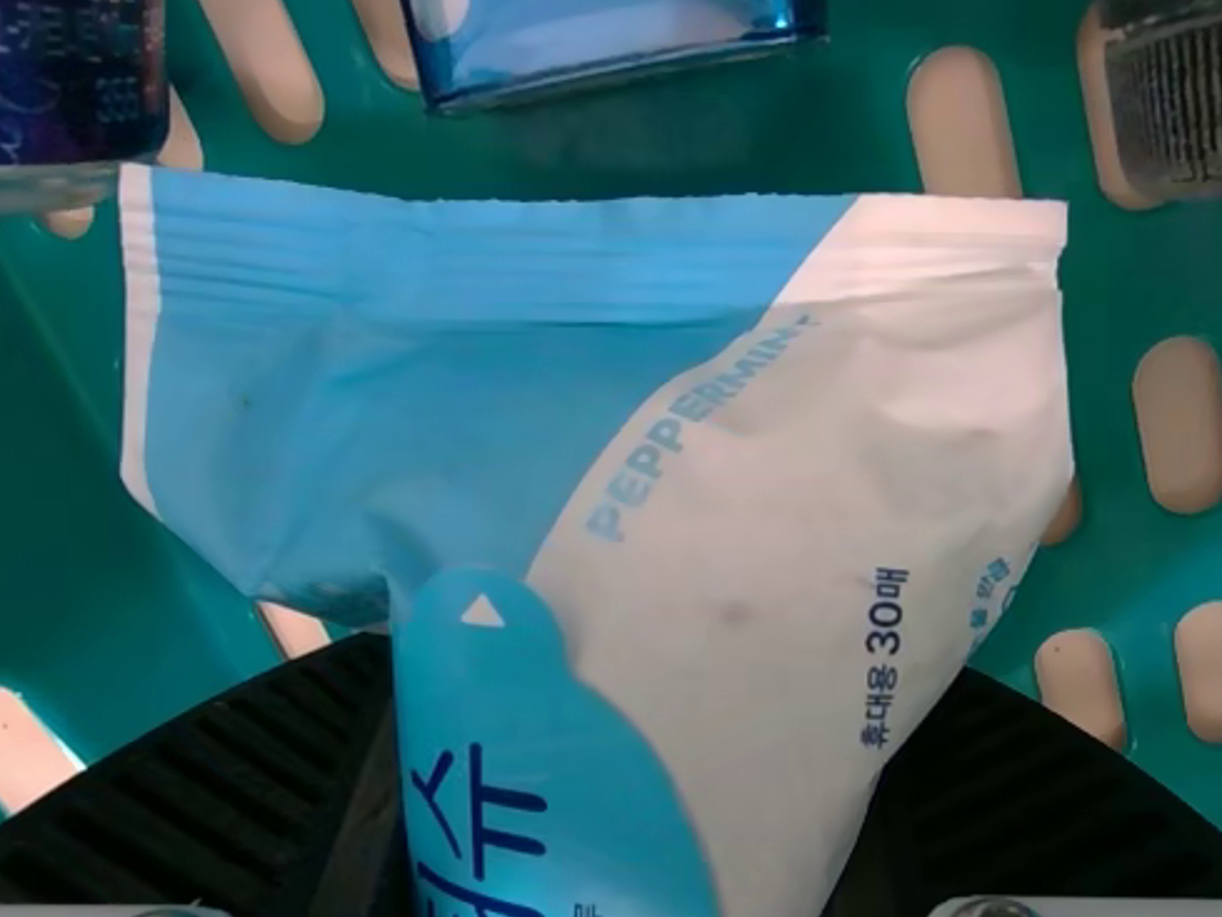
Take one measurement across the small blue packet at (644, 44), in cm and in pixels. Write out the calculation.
Physical span: about 3.4 cm
Endpoints: (413, 44), (788, 44)
Span in pixels = 788 - 413 = 375 px
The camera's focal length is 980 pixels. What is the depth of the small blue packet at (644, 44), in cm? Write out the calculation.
Distance from the camera = focal length * physical span / span in pixels = 980 * 3.4 / 375 = 8.9 cm
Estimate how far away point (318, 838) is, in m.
0.085
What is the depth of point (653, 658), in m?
0.083
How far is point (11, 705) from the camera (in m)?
0.121
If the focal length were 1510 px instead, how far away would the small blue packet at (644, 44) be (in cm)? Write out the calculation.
Distance from the camera = focal length * physical span / span in pixels = 1510 * 3.4 / 375 = 13.7 cm
